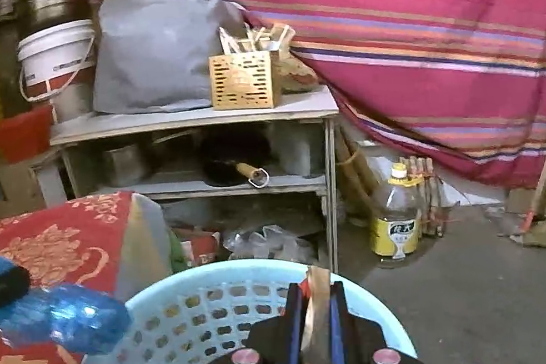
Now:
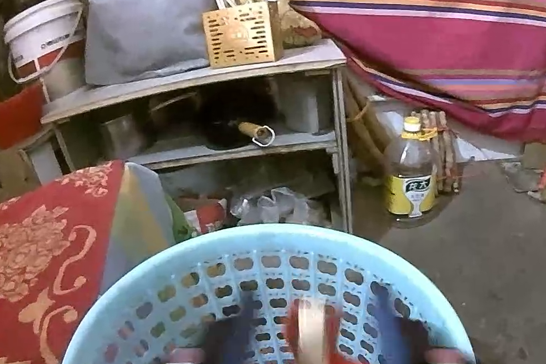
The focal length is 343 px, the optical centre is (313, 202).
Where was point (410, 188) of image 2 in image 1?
[394, 231]
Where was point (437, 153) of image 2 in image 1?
[423, 198]
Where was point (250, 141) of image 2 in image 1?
[246, 181]
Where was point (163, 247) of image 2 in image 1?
[167, 272]
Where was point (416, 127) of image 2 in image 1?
[403, 173]
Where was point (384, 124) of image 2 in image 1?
[373, 168]
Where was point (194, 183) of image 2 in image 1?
[189, 214]
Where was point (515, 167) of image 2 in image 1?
[499, 212]
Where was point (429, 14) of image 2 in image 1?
[421, 65]
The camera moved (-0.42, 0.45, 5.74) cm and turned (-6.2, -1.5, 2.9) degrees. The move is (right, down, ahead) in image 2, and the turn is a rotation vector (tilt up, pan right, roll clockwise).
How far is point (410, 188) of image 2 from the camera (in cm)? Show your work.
Same point in image 1: (394, 231)
Lens distortion: small
With the camera's turn undone = (394, 231) rotated by (6.2, 1.5, -2.9) degrees = (404, 190)
Shift in x = 404 - 410 = -6 px, too small to triangulate
Estimated depth ~ 96.8 cm
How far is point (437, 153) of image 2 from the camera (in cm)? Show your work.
Same point in image 1: (423, 198)
Lens distortion: too large to triangulate
Estimated depth ~ 100.1 cm
